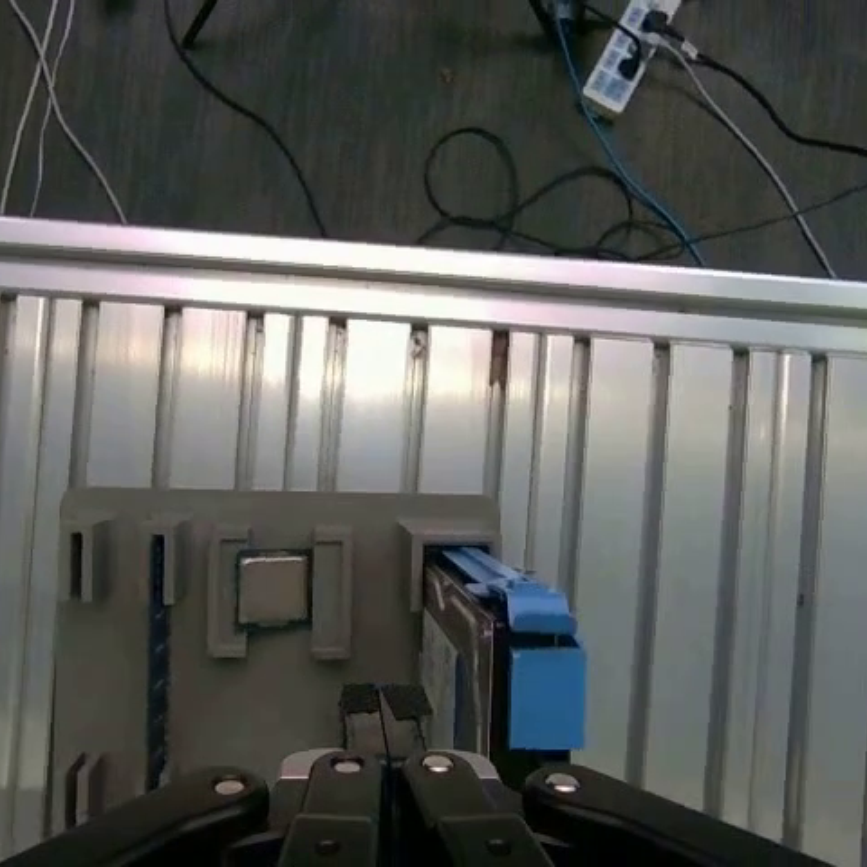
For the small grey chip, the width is 3.2 cm.
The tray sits 33.5 cm from the camera.
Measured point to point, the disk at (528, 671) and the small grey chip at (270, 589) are 16.2 cm apart.
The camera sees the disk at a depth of 18.7 cm.
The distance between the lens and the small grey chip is 32.8 cm.
